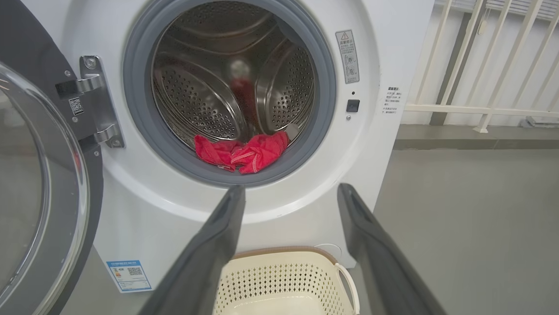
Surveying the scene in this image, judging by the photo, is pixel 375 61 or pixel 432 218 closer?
pixel 375 61

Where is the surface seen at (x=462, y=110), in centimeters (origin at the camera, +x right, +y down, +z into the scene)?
(123.3, -31.9, 152.2)

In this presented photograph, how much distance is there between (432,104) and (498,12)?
61.2cm

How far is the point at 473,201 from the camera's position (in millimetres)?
976

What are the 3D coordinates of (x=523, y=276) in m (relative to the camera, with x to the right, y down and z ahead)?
(0.745, 0.359, 0.630)

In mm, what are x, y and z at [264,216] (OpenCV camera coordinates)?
(-33, 129, 507)

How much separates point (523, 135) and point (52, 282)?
7.761 feet

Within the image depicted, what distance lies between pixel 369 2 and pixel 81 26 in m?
0.40

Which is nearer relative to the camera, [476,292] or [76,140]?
[76,140]

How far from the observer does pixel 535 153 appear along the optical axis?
1468 mm

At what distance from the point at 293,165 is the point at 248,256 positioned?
240 millimetres

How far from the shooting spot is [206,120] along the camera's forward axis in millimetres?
785

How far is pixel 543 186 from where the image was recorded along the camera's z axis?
3.600 ft

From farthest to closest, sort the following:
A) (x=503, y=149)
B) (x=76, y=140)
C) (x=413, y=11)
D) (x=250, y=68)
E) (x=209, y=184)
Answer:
(x=503, y=149) → (x=250, y=68) → (x=209, y=184) → (x=413, y=11) → (x=76, y=140)

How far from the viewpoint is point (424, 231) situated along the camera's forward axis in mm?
809

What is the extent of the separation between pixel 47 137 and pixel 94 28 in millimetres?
186

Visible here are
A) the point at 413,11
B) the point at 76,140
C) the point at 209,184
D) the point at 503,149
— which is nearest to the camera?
the point at 76,140

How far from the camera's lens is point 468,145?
1482 mm

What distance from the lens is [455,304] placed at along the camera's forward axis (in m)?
0.56

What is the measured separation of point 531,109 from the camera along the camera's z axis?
1.58 m

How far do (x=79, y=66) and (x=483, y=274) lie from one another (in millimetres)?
1068

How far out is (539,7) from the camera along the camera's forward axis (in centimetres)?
120.0

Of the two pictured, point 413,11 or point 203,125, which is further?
point 203,125
